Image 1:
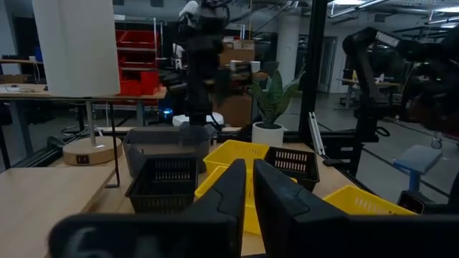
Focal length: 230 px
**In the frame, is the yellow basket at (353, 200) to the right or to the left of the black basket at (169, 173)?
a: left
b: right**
b: right

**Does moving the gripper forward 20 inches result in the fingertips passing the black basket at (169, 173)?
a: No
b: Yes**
b: Yes

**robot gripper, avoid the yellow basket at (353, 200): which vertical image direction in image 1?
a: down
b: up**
b: up

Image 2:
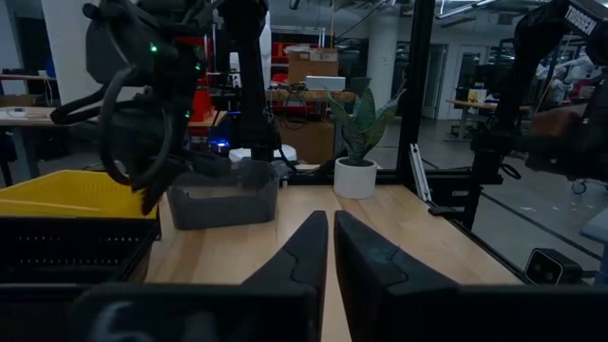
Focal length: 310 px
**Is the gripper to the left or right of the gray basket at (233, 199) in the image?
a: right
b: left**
a: right

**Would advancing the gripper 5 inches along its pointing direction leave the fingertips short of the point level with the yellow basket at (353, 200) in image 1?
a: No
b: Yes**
b: Yes

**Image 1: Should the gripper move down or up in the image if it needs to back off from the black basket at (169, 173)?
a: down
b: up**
b: up

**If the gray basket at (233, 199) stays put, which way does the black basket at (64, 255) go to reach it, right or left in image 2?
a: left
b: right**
b: right

